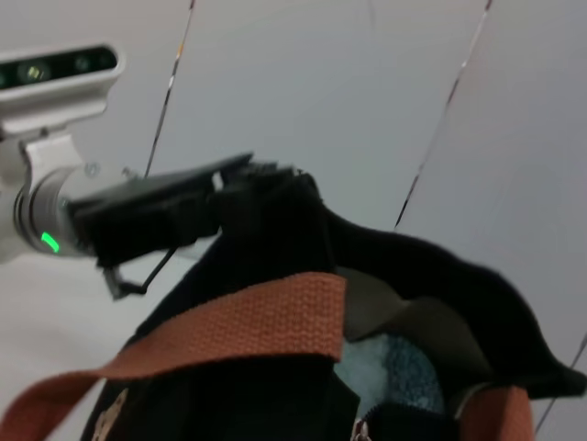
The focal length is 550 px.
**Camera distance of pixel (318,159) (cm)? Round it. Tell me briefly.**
The estimated depth of pixel (318,159) from the camera is 84 centimetres.

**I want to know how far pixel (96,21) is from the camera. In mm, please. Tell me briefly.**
The distance from the camera to pixel (96,21) is 710 millimetres.

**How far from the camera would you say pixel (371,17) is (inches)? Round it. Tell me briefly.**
Seen from the camera, pixel (371,17) lies at a depth of 31 inches.

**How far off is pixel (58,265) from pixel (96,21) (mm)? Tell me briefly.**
Pixel (58,265) lies at a distance from pixel (96,21) of about 310 millimetres.

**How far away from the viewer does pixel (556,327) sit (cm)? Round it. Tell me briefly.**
The estimated depth of pixel (556,327) from the camera is 59 centimetres.

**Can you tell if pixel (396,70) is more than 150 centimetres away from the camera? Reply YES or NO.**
NO

